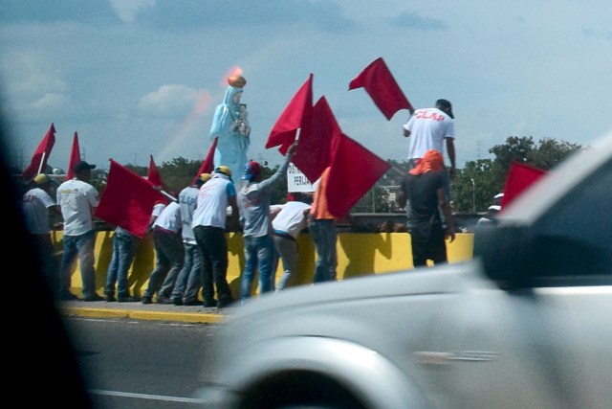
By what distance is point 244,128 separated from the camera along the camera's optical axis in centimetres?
1700

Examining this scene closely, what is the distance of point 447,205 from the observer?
11.3 m

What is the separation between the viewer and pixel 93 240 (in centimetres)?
1516

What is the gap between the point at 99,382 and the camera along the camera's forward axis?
877cm

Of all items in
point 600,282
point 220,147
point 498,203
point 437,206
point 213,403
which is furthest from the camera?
point 220,147

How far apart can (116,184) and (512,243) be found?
479 inches

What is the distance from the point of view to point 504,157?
14586 mm

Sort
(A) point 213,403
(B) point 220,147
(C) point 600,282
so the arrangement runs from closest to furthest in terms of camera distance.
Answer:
(C) point 600,282 → (A) point 213,403 → (B) point 220,147

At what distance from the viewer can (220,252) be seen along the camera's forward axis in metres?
13.2

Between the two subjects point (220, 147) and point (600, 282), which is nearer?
point (600, 282)

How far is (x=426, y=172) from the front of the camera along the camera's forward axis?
11.4 metres

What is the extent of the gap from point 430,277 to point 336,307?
0.40m

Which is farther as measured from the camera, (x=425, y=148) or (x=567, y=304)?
(x=425, y=148)

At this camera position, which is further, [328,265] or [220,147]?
[220,147]

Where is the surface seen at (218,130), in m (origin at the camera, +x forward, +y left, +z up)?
(16.80, 1.38, 1.16)

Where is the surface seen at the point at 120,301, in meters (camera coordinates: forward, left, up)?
(14.84, 2.57, -1.34)

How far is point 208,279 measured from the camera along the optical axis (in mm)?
13398

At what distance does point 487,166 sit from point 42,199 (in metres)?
6.19

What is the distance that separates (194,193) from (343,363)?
1022 centimetres

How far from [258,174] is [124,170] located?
3125 mm

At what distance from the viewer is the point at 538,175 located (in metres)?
11.9

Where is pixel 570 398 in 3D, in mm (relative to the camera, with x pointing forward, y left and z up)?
(3529, -874, -642)

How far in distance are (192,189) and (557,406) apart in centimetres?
1089
